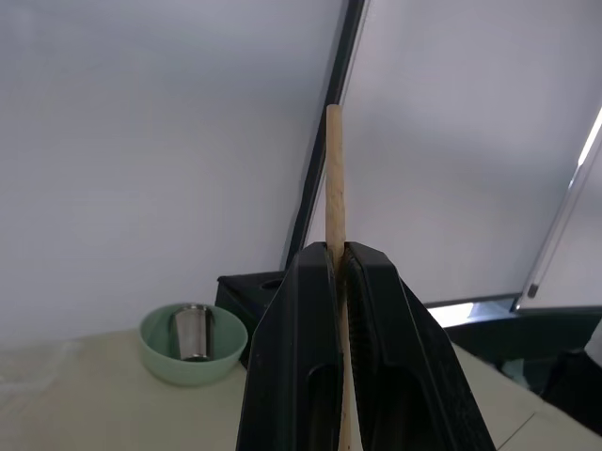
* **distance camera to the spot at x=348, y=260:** 8.6 cm
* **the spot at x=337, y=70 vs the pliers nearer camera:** can't see any pliers
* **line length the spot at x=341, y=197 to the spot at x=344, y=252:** 1.6 cm
